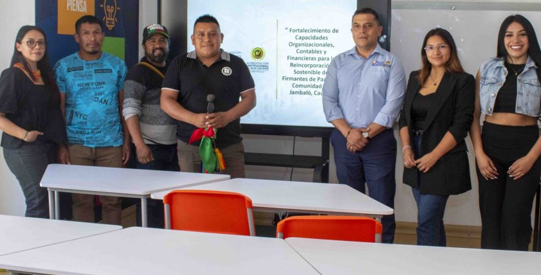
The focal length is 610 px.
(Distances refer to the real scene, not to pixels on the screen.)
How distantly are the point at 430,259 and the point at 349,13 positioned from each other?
9.39 ft

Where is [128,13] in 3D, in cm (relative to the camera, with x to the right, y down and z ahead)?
(-121, -107, 527)

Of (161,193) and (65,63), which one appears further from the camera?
(65,63)

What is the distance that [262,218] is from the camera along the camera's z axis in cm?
540

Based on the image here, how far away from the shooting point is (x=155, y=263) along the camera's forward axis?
198 centimetres

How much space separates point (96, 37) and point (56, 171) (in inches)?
41.9

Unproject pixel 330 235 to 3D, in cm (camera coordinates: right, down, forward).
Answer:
(23, 37, 231)

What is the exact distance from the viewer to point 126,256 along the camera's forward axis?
80.8 inches

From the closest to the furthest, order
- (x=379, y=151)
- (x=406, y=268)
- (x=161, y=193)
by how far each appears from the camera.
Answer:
(x=406, y=268)
(x=161, y=193)
(x=379, y=151)

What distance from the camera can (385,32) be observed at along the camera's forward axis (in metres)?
4.46

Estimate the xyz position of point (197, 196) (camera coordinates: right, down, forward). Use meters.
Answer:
(-0.31, 0.25, 2.61)

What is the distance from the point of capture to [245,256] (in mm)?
2050

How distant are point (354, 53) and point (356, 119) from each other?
438mm

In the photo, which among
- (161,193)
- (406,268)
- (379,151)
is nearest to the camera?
(406,268)

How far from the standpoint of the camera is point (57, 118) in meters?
3.95

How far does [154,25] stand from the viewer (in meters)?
4.30

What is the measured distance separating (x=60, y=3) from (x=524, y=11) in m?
3.48

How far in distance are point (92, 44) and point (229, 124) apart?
43.0 inches

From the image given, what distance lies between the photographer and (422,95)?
3.39 meters

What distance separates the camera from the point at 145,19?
546 cm

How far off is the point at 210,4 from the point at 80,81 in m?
1.31

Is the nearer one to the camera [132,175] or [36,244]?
[36,244]
